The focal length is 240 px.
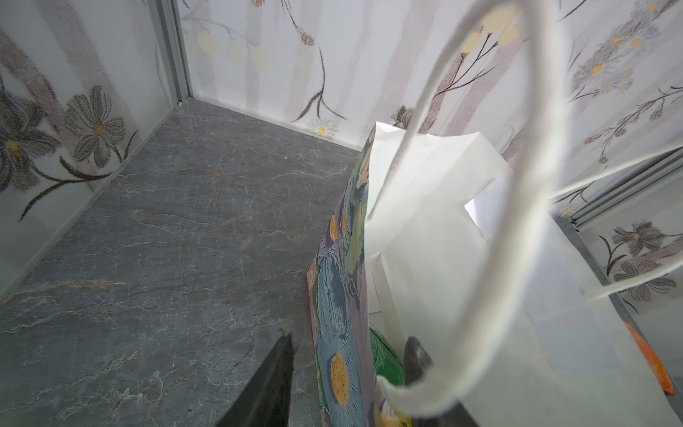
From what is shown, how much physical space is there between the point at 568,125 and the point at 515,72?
222mm

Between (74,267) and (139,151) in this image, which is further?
(139,151)

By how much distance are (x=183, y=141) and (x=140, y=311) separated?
287mm

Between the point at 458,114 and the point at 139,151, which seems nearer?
the point at 139,151

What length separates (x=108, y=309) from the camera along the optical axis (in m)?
0.27

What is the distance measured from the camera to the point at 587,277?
0.15 m

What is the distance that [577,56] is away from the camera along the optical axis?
0.48 metres

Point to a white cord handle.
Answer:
(518, 221)

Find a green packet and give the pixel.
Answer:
(386,358)

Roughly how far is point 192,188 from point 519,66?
2.207 ft

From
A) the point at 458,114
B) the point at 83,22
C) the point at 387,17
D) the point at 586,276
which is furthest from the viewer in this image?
the point at 458,114

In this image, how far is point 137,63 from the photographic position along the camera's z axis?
40.7 cm

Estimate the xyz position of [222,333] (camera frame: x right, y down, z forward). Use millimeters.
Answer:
(-156, 141, 293)

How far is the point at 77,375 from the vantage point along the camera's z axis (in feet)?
0.77

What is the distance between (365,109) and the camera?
0.57 m

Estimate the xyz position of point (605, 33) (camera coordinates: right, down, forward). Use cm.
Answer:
(49.4, -32.1, 45.6)

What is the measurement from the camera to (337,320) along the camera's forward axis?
0.15 meters

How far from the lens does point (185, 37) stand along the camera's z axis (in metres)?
0.46

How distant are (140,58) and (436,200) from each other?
1.762ft
